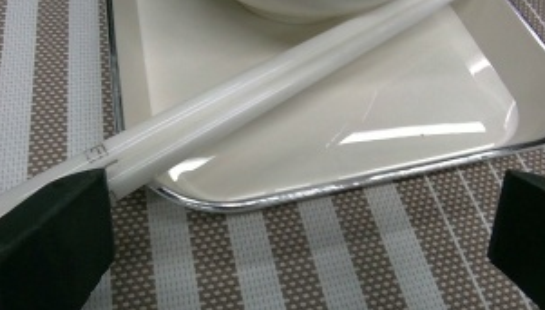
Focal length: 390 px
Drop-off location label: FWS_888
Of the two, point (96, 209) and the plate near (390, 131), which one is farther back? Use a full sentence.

Between point (96, 209) and the plate near (390, 131), the object deeper in the scene is the plate near (390, 131).

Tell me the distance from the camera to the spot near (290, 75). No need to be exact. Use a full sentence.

As far as I can tell, the spot near (290, 75) is 5in from the camera.

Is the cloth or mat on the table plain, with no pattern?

No, it has a striped pattern.

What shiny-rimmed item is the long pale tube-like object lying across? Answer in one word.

Tray

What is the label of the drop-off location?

The drop-off location label is FWS_888.

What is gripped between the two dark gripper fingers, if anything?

Nothing, they are apart

